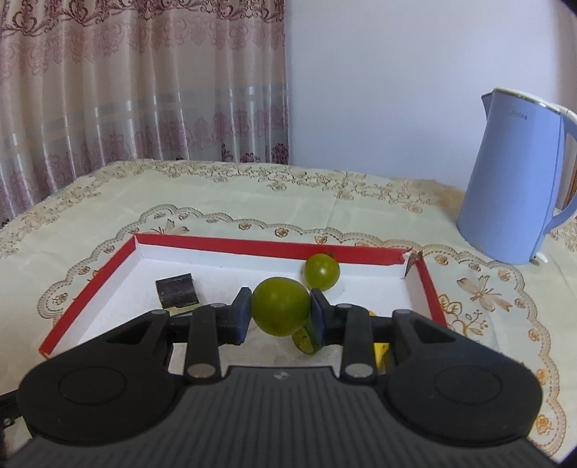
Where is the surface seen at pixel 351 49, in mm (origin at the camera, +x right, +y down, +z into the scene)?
(301, -751, 918)

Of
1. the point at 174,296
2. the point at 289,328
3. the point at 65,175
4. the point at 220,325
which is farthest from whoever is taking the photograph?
the point at 65,175

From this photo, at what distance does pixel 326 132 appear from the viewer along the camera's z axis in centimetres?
117.8

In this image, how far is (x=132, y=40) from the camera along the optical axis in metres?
0.65

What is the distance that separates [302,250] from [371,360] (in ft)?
0.69

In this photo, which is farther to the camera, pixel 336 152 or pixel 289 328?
pixel 336 152

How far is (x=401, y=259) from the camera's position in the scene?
25.9cm

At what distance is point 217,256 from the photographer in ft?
0.94

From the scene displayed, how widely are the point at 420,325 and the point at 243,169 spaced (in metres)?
0.53

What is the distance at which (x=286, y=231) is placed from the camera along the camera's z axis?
1.170 ft

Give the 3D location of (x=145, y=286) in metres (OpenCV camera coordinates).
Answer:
(-0.146, 0.063, 0.261)

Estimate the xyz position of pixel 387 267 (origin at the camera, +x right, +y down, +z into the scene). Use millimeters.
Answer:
(112, 41, 264)

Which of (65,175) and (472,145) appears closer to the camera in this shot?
(65,175)

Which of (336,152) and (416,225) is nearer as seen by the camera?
(416,225)

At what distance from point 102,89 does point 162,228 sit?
73.0cm

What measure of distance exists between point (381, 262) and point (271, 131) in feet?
3.79

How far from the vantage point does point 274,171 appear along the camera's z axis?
0.55m

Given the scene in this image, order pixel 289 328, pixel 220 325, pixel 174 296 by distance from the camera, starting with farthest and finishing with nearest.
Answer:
1. pixel 174 296
2. pixel 289 328
3. pixel 220 325

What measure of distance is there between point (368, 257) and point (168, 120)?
0.94m

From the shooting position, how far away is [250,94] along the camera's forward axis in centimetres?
111.3

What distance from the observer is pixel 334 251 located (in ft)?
0.88

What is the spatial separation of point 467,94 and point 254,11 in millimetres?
961

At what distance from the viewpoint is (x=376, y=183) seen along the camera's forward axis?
1.672ft
